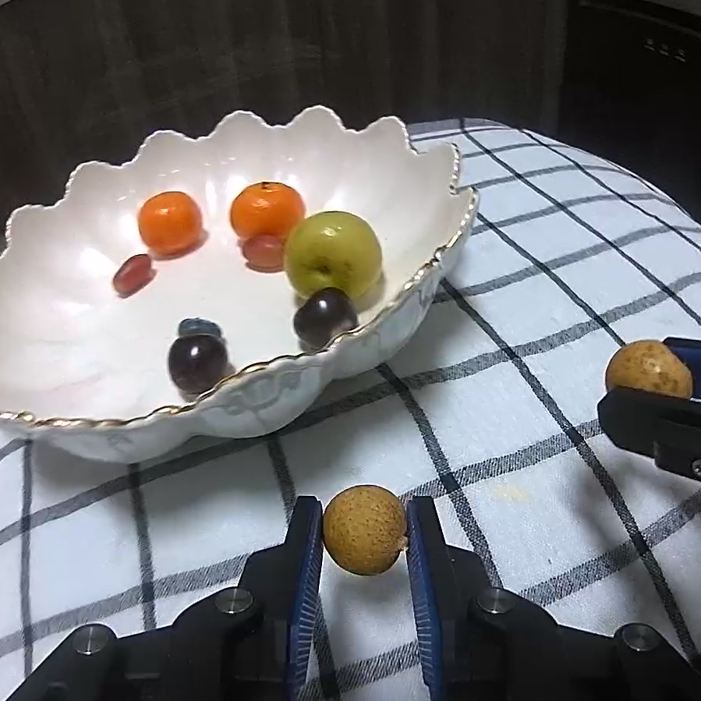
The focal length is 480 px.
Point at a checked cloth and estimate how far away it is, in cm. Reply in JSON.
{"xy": [28, 540], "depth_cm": 16.7}
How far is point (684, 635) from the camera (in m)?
0.12
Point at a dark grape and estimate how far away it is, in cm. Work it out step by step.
Position in the image: (327, 312)
Opposite edges: (297, 333), (350, 300)
Apparent size = sqrt((350 - 297)**2 + (333 - 300)**2) = 62 px
Physical size ~ 2.8 cm
Depth = focal length * physical size / apparent size = 480 * 2.8 / 62 = 21.7 cm
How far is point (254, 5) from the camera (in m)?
0.45
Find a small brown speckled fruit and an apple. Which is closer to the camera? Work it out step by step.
Small brown speckled fruit: pixel (362, 526), depth ~ 11.1 cm
Apple: pixel (331, 248), depth ~ 21.3 cm
Comparison: 11.1 < 21.3
Closer to the camera: small brown speckled fruit
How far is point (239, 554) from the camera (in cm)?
16.6
